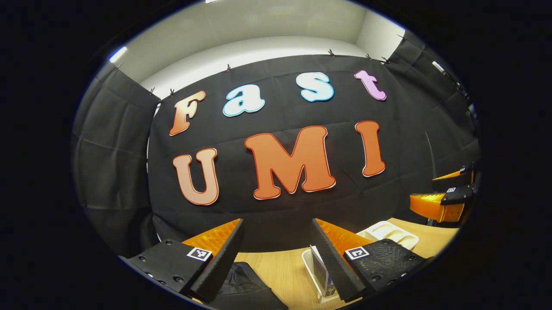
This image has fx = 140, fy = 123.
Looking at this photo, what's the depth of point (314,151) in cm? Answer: 61 centimetres.
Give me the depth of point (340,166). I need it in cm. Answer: 61 centimetres.
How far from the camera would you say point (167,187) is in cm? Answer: 69 centimetres.
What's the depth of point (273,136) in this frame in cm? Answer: 62 centimetres.
